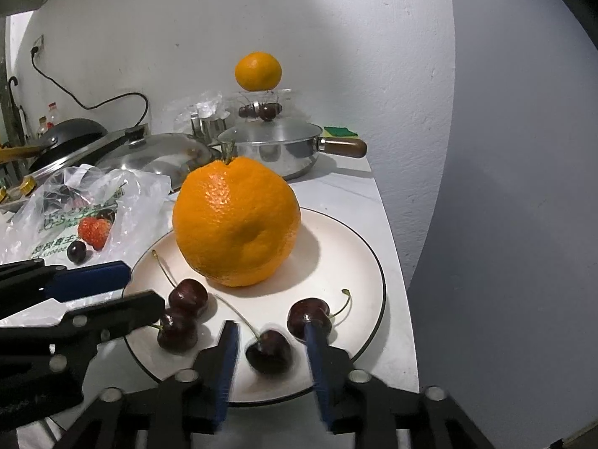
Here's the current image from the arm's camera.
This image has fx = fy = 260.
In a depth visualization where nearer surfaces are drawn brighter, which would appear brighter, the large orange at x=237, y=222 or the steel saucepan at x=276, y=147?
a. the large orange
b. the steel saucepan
a
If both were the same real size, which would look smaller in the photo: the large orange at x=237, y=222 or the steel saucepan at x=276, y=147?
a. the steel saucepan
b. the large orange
a
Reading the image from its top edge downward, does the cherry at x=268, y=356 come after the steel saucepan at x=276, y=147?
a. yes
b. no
a
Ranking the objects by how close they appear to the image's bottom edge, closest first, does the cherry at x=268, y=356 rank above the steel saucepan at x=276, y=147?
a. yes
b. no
a
